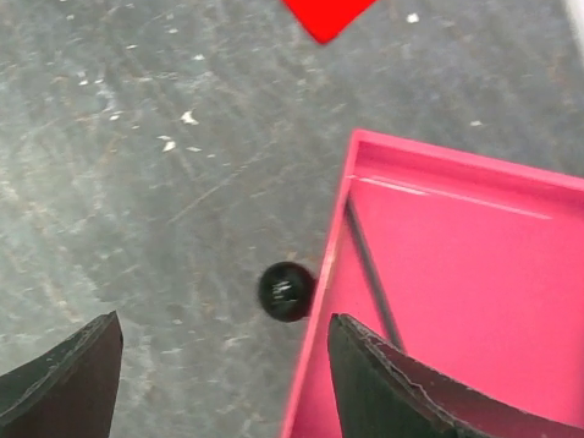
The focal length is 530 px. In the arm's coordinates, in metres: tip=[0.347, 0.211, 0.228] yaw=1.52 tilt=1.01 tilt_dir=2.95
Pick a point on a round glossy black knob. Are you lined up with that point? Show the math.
Round glossy black knob: at (287, 280)
Going straight down, the gripper lands at: (154, 321)
Gap right in the picture ≈ 0.053 m
Gap up in the picture ≈ 0.020 m
Picture right, in the arm's axes = (cos(yaw), sin(yaw)) = (cos(1.52), sin(1.52)) = (0.051, 0.999)
Picture up, in the arm's axes = (-sin(yaw), cos(yaw)) = (-0.999, 0.051)
Move = gap right × picture right + gap up × picture up = 0.053 × (0.051, 0.999) + 0.020 × (-0.999, 0.051) = (-0.017, 0.054) m
Goal = tip + move = (0.347, 0.211) + (-0.017, 0.054) = (0.330, 0.265) m
Distance to move = √((-0.017)² + 0.054²) = 0.057 m
Lined up (within 0.02 m)? 0.057 ≥ 0.02, so no
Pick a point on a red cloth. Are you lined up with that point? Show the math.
Red cloth: at (324, 9)
Going straight down, the gripper lands at: (154, 321)
Gap right in the picture ≈ 0.123 m
Gap up in the picture ≈ 0.236 m
Picture right, in the arm's axes = (cos(yaw), sin(yaw)) = (cos(1.52), sin(1.52)) = (0.051, 0.999)
Picture up, in the arm's axes = (-sin(yaw), cos(yaw)) = (-0.999, 0.051)
Move = gap right × picture right + gap up × picture up = 0.123 × (0.051, 0.999) + 0.236 × (-0.999, 0.051) = (-0.229, 0.135) m
Goal = tip + move = (0.347, 0.211) + (-0.229, 0.135) = (0.118, 0.346) m
Distance to move = √((-0.229)² + 0.135²) = 0.266 m
Lined up (within 0.02 m)? 0.266 ≥ 0.02, so no
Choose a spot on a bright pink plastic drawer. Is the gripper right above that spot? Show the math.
Bright pink plastic drawer: at (511, 245)
Going straight down, the gripper lands at: (154, 321)
Gap right in the picture ≈ 0.173 m
Gap up in the picture ≈ 0.040 m
Picture right, in the arm's axes = (cos(yaw), sin(yaw)) = (cos(1.52), sin(1.52)) = (0.051, 0.999)
Picture up, in the arm's axes = (-sin(yaw), cos(yaw)) = (-0.999, 0.051)
Move = gap right × picture right + gap up × picture up = 0.173 × (0.051, 0.999) + 0.040 × (-0.999, 0.051) = (-0.031, 0.175) m
Goal = tip + move = (0.347, 0.211) + (-0.031, 0.175) = (0.316, 0.386) m
Distance to move = √((-0.031)² + 0.175²) = 0.178 m
Lined up (within 0.02 m)? 0.178 ≥ 0.02, so no
